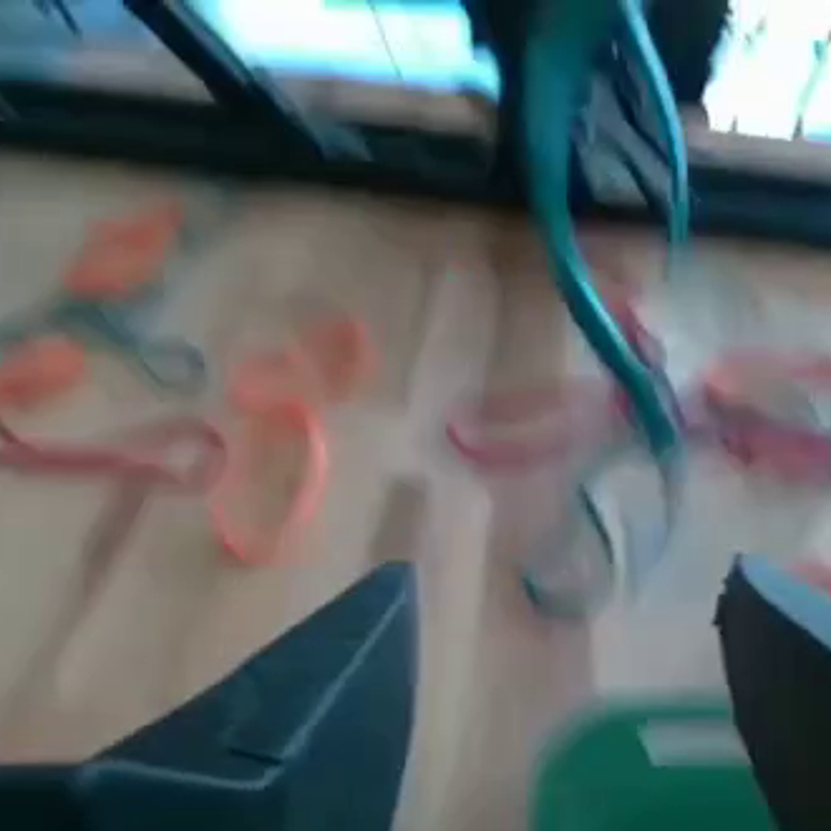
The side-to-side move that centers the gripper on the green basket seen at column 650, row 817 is 3 cm to the right.
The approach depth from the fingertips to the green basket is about 9 cm.
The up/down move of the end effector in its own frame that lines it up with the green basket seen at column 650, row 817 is 12 cm down.
